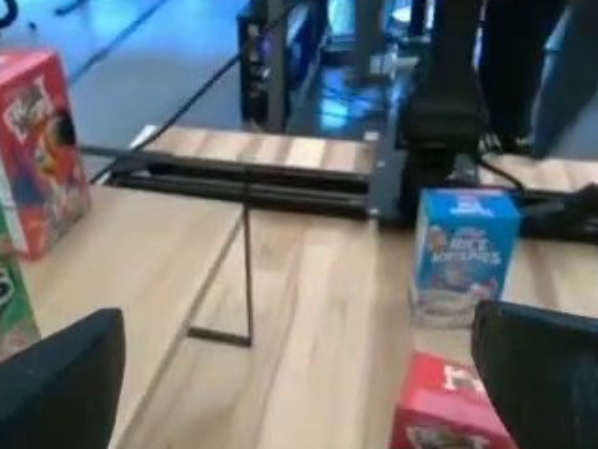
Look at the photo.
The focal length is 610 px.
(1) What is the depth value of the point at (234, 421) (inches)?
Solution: 18.7 inches.
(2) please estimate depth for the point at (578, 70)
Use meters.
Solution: 0.170 meters.
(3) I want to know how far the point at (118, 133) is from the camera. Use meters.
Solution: 2.551 meters.
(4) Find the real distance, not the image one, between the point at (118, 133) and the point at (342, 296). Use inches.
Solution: 85.3 inches.
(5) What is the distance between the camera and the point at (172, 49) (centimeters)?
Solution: 343.4 centimeters.
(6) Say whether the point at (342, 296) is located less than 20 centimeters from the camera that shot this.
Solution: No.
